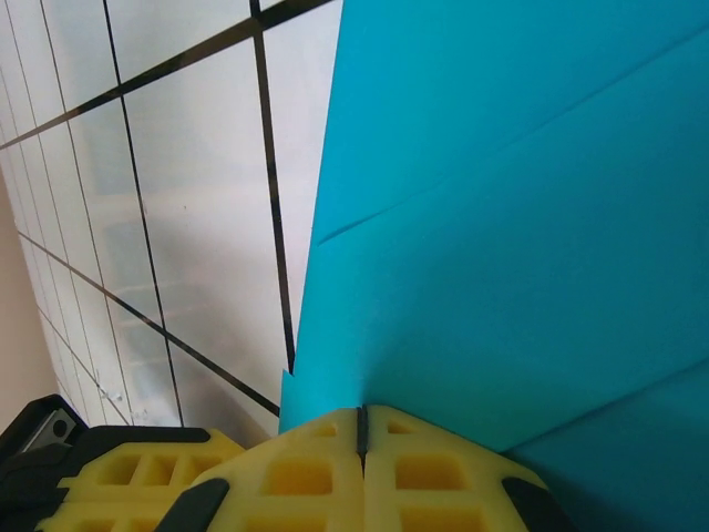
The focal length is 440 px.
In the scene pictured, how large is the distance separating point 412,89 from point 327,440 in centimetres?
5.9

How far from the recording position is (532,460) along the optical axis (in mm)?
67

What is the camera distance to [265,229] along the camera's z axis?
111 millimetres

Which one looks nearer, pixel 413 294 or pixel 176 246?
pixel 413 294

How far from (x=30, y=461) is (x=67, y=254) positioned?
0.249 metres

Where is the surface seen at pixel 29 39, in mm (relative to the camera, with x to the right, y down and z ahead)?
(-196, -140, 262)

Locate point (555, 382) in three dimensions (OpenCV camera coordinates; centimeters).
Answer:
(2.8, 1.6, 6.1)

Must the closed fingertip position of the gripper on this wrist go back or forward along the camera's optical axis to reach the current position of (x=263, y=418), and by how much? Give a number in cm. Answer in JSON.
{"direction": "forward", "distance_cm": 4.4}

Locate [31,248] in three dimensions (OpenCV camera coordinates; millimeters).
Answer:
(-363, -25, 488)

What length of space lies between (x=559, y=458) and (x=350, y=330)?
0.144ft

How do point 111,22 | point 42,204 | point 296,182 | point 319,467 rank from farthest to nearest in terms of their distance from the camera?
point 42,204 → point 111,22 → point 296,182 → point 319,467

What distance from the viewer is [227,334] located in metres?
0.142

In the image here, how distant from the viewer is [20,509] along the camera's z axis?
0.116 m

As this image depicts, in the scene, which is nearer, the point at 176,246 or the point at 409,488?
the point at 409,488

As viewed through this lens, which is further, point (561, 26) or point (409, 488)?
point (409, 488)

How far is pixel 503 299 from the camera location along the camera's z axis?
6.4 cm

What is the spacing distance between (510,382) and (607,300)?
0.78 inches

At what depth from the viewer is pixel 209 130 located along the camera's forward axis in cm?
12.0

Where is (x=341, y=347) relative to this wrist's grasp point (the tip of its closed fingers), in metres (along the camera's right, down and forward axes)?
(-0.005, -0.018, 0.001)

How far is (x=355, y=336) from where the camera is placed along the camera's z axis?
91mm

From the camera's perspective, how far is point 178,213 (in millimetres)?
150

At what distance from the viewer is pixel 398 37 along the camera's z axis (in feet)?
0.221

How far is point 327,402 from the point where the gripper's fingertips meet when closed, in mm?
14

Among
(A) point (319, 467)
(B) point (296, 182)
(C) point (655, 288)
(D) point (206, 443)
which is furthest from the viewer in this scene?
(D) point (206, 443)

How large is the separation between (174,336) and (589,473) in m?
0.163

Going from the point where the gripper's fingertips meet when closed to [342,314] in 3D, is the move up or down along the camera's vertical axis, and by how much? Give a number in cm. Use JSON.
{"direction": "up", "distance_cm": 2.5}
